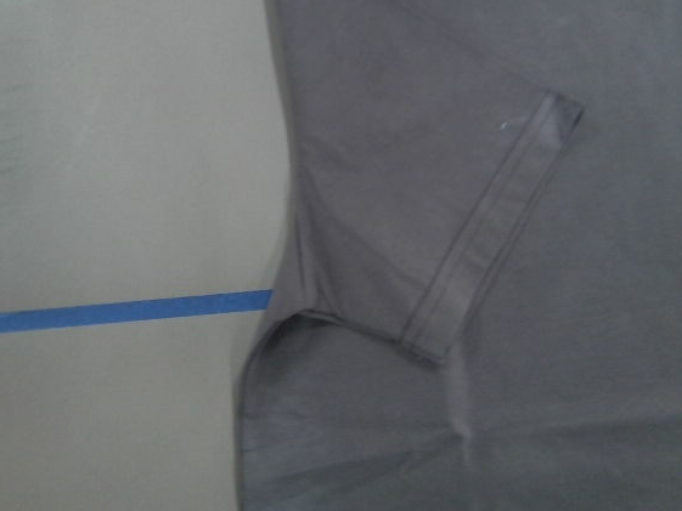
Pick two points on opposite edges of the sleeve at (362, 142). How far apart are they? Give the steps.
Physical size ≈ 19.5 cm
Edges: (270, 314), (429, 21)
Apparent size = sqrt((429 - 270)^2 + (314 - 21)^2) = 333 px
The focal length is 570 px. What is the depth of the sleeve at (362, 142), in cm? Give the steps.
Distance from the camera = focal length * physical size / apparent size = 570 * 19.5 / 333 = 33.4 cm
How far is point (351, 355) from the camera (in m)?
0.284
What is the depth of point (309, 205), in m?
0.303
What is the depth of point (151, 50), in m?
0.326
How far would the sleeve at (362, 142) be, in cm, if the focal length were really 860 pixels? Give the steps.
Distance from the camera = focal length * physical size / apparent size = 860 * 19.5 / 333 = 50.4 cm
